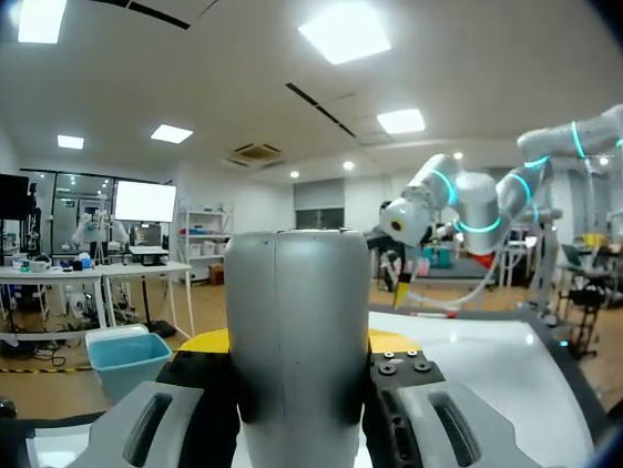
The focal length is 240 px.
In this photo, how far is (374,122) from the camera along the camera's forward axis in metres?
3.025

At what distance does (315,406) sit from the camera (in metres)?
0.065

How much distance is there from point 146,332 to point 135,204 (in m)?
1.141

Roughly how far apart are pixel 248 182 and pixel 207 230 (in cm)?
164.0

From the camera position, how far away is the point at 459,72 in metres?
1.604

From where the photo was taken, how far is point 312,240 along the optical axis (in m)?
0.071

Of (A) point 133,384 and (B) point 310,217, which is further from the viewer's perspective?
(B) point 310,217

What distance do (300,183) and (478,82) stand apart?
477.6 centimetres

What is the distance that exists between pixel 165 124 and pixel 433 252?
3690 mm

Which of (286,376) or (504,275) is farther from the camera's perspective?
(504,275)

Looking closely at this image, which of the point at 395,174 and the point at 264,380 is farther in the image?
the point at 395,174

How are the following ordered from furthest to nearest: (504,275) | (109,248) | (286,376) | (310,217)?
(310,217), (504,275), (109,248), (286,376)

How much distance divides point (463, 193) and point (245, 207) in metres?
5.444

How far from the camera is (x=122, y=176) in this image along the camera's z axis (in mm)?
3961

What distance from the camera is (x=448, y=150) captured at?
11.431ft

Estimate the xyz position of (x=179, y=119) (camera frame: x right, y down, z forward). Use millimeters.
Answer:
(-1835, -1596, 2605)

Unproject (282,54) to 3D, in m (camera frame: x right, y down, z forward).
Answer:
(-0.254, -1.619, 1.660)

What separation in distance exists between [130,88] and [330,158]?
144.45 inches

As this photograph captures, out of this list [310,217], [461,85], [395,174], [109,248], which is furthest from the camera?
[310,217]

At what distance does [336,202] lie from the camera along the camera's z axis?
5.450 m

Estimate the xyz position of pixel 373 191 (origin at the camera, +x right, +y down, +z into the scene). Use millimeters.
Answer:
(1388, -956, 5110)

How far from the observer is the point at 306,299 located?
67 millimetres

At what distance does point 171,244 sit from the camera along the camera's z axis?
4.312 meters
